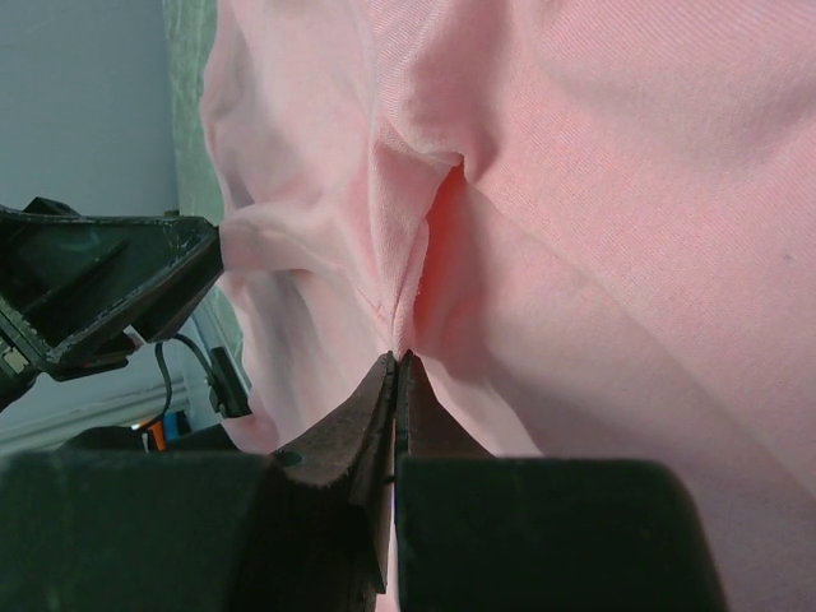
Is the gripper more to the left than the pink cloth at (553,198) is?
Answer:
yes
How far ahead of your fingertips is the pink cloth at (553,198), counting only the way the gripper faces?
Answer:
~0.9 centimeters
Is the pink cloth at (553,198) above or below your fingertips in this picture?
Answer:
above
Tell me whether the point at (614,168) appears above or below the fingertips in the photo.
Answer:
above
